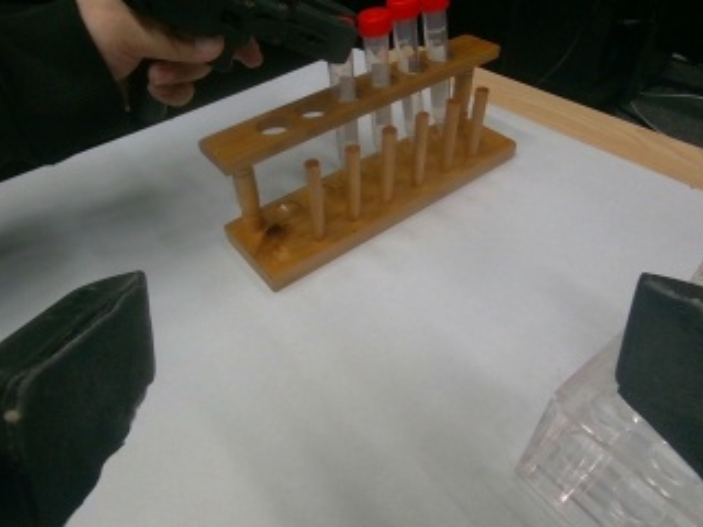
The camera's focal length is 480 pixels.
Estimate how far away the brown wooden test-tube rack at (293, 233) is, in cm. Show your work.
Actual size ≈ 19.2 cm
Opposite edges: (242, 213), (484, 114)
Apparent size = √((484 - 242)² + (213 - 114)²) = 261 px
Depth = focal length · actual size / apparent size = 480 · 19.2 / 261 = 35.3 cm
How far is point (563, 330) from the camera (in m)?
0.279
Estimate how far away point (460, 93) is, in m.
0.385
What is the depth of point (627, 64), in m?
1.452
